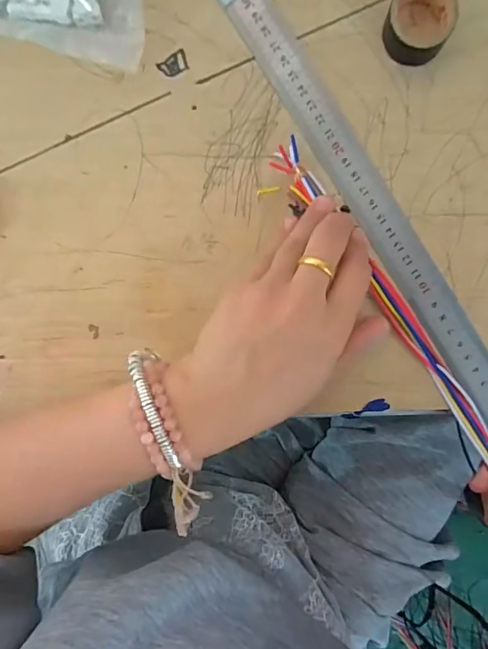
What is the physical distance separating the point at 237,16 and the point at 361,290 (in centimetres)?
17.8

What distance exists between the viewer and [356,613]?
15.53 inches

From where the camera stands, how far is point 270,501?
41.7cm

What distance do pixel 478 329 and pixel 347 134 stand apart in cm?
14.3

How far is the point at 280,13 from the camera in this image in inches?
10.24

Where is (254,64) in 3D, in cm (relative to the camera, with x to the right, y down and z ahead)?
(0.6, -15.3, 26.3)

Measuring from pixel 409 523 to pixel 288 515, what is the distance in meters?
0.111

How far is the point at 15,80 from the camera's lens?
0.272 metres

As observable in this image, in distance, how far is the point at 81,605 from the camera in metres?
0.191

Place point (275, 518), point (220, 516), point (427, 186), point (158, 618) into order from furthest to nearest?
1. point (275, 518)
2. point (220, 516)
3. point (427, 186)
4. point (158, 618)

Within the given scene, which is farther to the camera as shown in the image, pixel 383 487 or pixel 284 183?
pixel 383 487

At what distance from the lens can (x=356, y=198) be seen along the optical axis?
0.860 ft

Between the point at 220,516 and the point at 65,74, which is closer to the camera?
the point at 65,74

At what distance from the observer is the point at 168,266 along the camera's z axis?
0.893ft

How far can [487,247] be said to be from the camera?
0.260 m

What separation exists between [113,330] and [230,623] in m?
0.183

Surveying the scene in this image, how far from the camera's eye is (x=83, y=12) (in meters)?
0.259

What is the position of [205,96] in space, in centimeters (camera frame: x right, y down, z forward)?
(-2.3, -13.6, 26.7)

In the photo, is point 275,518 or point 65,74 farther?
point 275,518

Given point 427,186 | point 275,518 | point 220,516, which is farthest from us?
point 275,518

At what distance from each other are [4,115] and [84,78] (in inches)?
2.13

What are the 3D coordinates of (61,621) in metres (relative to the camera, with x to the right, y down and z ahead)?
(-0.079, 0.128, 0.181)

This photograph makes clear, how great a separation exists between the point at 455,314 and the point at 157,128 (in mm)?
213
